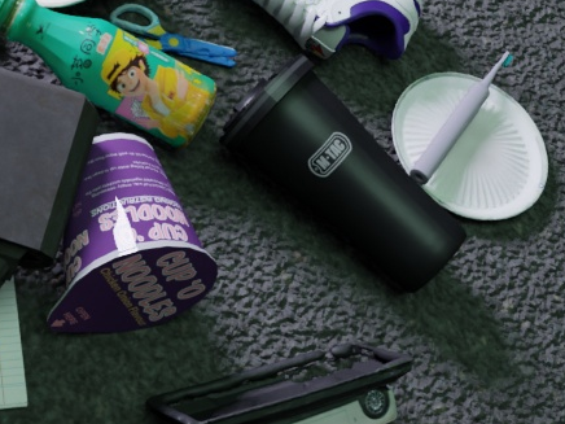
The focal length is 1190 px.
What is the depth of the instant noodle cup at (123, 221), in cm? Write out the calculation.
Opposite edges: (128, 133), (128, 331)
Physical span across the view ≈ 15.7 cm
Apparent span = 331 - 133 = 198 px
Depth = focal length × physical span / apparent span = 1190 × 15.7 / 198 = 94.4 cm
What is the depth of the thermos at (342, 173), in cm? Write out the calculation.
Opposite edges: (255, 90), (430, 281)
Physical span across the view ≈ 22.3 cm
Apparent span = √((430 - 255)² + (281 - 90)²) = 259 px
Depth = focal length × physical span / apparent span = 1190 × 22.3 / 259 = 102.5 cm
